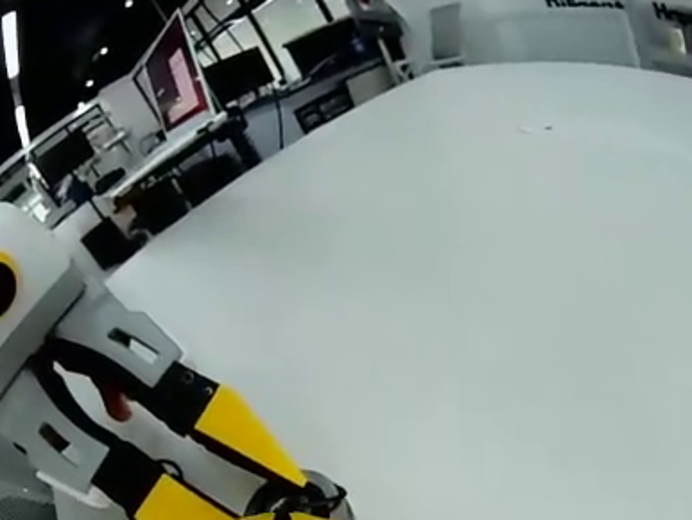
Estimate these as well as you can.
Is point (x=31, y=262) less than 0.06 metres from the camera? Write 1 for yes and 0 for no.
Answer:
0
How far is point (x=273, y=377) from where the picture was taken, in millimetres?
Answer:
Approximately 209 millimetres.
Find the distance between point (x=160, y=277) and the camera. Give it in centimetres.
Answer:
About 41.1 centimetres from the camera.
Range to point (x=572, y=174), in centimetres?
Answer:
Roughly 28.7 centimetres from the viewpoint.
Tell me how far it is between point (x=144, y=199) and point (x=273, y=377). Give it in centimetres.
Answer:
Somewhere around 373.8 centimetres.
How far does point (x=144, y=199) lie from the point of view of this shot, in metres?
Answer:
Estimated at 3.341 metres.
